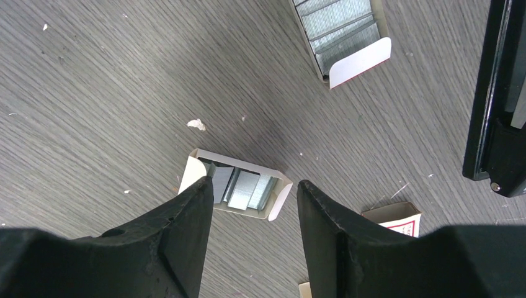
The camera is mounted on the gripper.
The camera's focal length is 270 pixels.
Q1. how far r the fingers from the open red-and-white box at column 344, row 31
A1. About 3.6 inches.

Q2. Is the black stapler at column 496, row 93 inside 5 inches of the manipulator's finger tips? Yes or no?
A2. No.

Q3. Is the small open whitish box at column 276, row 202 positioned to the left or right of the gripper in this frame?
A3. Right.

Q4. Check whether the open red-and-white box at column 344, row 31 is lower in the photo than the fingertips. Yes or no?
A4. No.

